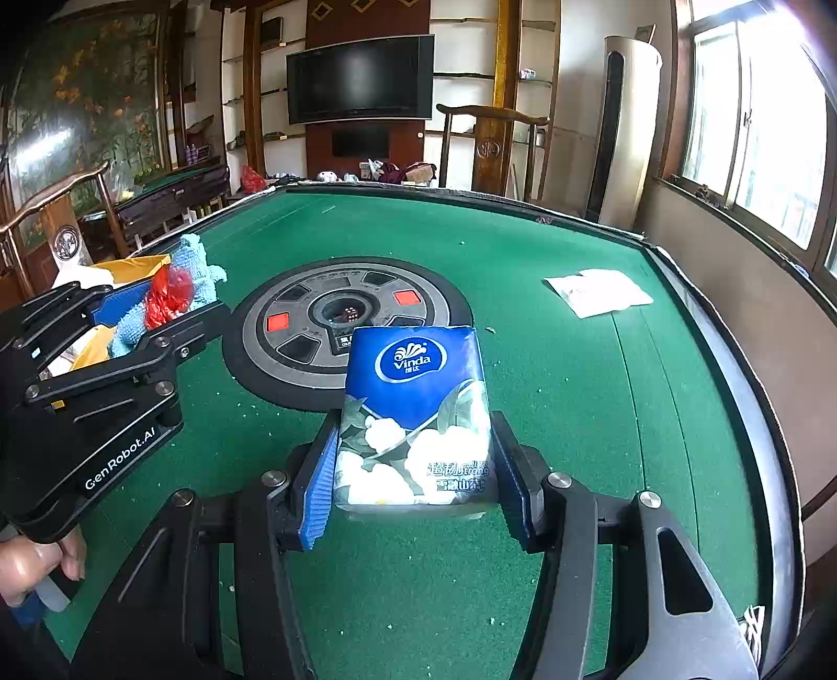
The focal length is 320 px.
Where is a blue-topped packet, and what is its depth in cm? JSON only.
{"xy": [417, 423], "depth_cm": 10.3}
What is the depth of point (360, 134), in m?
2.192
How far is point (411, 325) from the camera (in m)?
0.281
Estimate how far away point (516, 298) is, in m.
0.324
